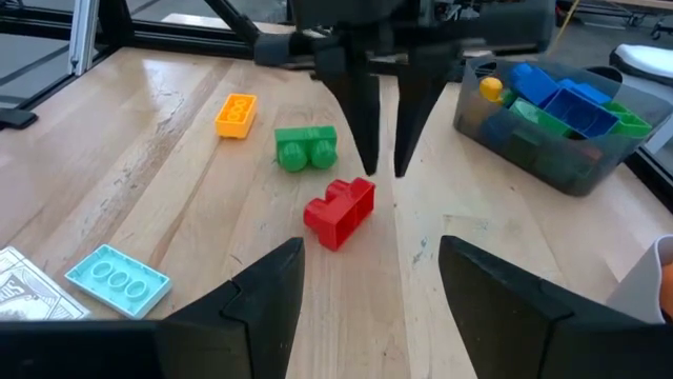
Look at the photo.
1. Which is closer to the robot gripper's fingertips: the green block at pixel x=305, y=143, or the orange block at pixel x=235, y=119?
[1] the green block [2] the orange block
[1] the green block
2. Which way, right or left, must a person slide the blue block at pixel x=110, y=275 in this image to put it in line with the gripper?
[1] left [2] right
[2] right
3. Which vertical direction in the image takes the gripper away from the blue block at pixel x=110, y=275, down or up?
[1] up [2] down
[1] up
4. Moving the blue block at pixel x=110, y=275 so it sits at the orange block at pixel x=235, y=119: farther from the camera, or closer to the camera?
[1] farther [2] closer
[1] farther
